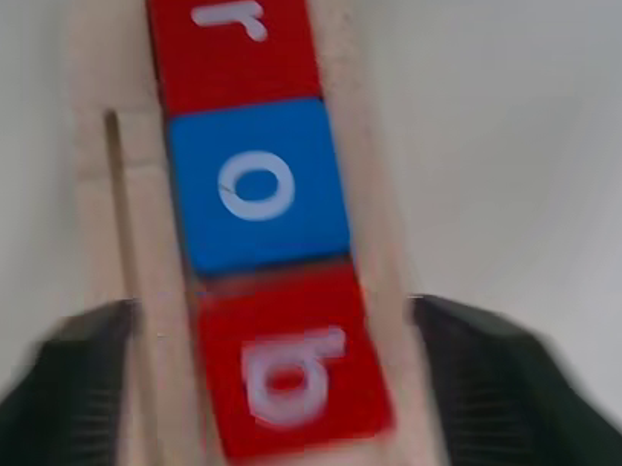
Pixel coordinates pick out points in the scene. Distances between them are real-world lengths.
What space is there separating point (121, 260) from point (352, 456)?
55mm

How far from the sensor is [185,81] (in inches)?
4.35

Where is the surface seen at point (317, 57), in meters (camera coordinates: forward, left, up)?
(0.117, -0.001, 0.033)

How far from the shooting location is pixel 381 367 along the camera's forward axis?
4.05 inches

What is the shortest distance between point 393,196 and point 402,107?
24mm

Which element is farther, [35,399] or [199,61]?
[199,61]

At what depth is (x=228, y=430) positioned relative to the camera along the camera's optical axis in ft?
0.32

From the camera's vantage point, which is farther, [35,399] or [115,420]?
[115,420]

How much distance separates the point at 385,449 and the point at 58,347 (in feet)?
0.20

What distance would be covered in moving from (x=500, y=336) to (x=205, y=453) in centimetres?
5.4

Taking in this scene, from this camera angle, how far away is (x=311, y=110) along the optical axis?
113 mm

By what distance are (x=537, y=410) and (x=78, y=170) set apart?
88 mm

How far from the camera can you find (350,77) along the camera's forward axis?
0.406 ft

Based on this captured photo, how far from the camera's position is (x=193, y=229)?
10.6 centimetres

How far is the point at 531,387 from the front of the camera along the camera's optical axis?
7.1 centimetres

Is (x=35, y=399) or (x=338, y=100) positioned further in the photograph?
(x=338, y=100)

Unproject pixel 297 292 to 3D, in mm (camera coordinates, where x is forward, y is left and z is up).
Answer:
(104, 3, -10)

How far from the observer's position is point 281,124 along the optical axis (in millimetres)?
111

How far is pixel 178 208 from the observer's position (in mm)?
111

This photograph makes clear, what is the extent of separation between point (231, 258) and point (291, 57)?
0.130 ft

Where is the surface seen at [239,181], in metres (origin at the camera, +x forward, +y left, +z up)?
(0.108, 0.013, 0.009)
